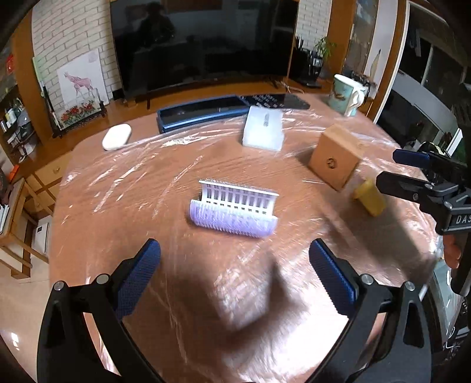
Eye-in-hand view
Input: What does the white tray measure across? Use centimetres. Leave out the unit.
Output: 5.2
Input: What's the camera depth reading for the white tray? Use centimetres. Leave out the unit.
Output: 22.9
